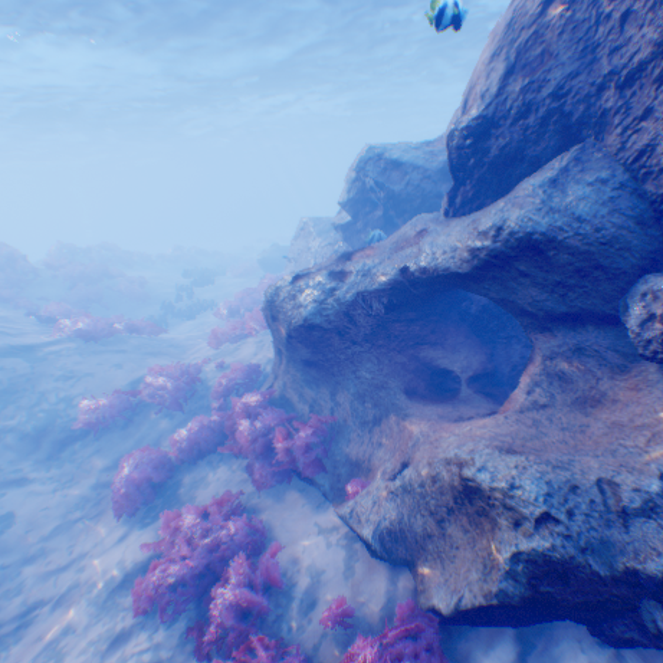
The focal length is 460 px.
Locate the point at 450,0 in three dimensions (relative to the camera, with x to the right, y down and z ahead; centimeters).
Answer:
(159, -435, 594)

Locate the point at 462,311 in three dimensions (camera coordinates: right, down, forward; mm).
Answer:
(2498, -374, 8473)

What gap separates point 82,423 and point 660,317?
1189 cm

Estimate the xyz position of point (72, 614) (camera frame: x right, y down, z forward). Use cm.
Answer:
(-395, 440, 757)

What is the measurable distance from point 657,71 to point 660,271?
2171mm

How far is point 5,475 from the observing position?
34.4 ft

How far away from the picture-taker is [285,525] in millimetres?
7621

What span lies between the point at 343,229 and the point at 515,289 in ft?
28.3

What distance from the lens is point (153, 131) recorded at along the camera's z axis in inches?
1959

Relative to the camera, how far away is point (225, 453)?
990cm

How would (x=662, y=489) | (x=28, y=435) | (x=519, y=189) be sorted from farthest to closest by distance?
1. (x=28, y=435)
2. (x=519, y=189)
3. (x=662, y=489)

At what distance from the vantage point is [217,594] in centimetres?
651

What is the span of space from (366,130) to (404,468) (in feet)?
217

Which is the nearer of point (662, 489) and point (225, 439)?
point (662, 489)

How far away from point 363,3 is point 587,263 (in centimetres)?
2235

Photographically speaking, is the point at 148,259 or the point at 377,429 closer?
the point at 377,429

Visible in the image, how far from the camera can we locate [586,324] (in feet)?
19.0

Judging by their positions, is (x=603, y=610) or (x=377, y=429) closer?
(x=603, y=610)

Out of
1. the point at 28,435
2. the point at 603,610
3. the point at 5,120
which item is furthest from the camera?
the point at 5,120

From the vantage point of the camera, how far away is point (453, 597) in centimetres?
500

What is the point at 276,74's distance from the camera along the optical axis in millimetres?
32664

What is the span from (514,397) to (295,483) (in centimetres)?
422

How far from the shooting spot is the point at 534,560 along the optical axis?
4.23 metres
